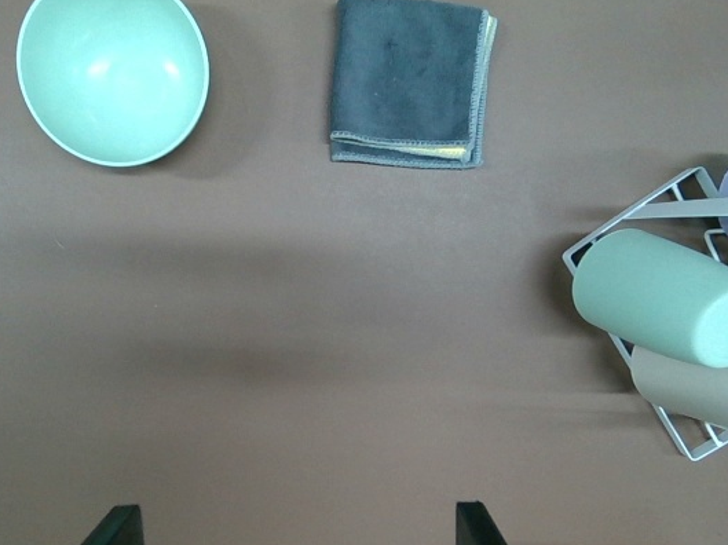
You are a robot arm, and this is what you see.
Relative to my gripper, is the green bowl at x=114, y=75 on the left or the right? left
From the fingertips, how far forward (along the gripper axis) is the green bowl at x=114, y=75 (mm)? 281mm
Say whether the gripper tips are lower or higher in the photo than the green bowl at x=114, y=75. lower
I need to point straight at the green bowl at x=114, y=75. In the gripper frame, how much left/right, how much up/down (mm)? left by 161mm, then up by 220mm
